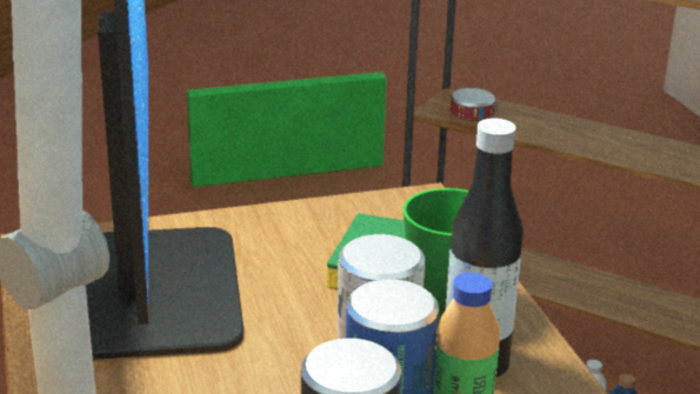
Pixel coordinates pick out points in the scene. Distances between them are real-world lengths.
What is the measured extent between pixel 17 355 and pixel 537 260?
1.503 meters

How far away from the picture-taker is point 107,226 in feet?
4.159

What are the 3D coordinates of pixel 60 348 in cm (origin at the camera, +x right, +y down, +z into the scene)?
(-20.7, 10.9, 83.7)

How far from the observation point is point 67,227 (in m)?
0.793

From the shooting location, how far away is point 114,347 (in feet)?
3.453

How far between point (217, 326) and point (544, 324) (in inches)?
12.14

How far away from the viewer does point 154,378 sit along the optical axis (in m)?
1.031

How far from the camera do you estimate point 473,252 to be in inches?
38.75

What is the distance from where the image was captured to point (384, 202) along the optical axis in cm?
133.0

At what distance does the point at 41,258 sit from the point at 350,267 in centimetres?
29.3

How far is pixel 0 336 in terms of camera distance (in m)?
2.667

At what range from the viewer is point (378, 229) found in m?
1.217

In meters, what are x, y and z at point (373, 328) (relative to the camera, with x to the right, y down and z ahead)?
(0.018, 0.103, 0.920)

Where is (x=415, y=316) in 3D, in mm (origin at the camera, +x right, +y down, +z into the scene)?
(52, 94, 929)

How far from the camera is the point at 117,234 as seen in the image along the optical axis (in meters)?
1.088
